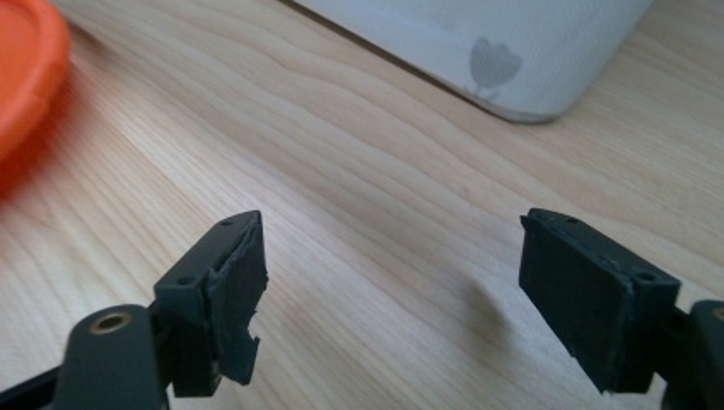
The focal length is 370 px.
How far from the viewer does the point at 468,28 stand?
0.13m

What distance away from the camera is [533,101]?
13.6 centimetres

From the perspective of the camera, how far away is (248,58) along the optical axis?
16.9cm

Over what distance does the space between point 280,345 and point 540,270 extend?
2.90 inches

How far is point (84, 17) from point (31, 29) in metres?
0.03

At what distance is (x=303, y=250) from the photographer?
0.403ft

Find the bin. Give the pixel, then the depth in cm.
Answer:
(502, 58), 12.9 cm

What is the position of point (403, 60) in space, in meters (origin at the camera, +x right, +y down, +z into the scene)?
(0.018, -0.061, 0.158)

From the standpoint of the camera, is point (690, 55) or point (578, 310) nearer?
point (578, 310)

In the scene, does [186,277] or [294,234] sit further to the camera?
[294,234]

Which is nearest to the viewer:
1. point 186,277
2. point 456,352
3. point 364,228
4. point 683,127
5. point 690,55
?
point 186,277

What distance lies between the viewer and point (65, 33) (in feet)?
0.47

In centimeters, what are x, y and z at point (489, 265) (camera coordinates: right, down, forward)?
(4.1, 2.0, 12.0)

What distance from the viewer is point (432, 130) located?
0.15 m

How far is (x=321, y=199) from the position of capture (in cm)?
13.3

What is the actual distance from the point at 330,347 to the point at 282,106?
9.8 centimetres

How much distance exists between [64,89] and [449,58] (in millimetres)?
165

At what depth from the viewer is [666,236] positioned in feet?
0.41
